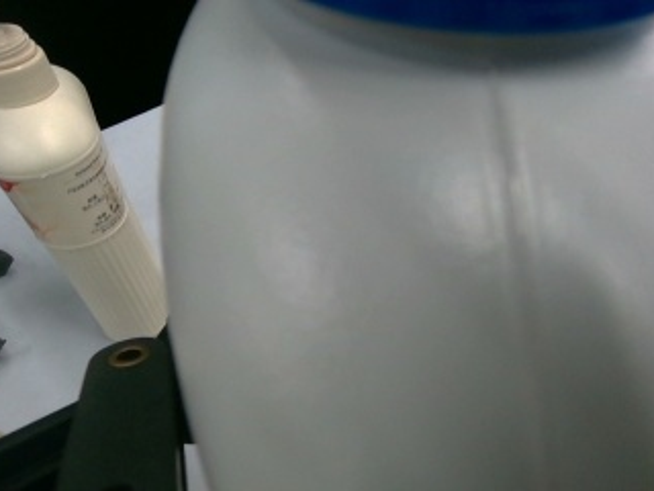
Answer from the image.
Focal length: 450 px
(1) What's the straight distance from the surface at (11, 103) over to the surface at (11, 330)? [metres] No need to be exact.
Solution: 0.21 m
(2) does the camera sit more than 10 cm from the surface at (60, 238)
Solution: Yes
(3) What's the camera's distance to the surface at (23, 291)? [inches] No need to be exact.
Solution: 15 in
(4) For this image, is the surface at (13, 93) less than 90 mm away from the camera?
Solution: No
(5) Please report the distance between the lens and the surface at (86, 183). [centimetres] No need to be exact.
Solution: 23 cm
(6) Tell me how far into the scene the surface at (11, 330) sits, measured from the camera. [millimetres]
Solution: 347 mm
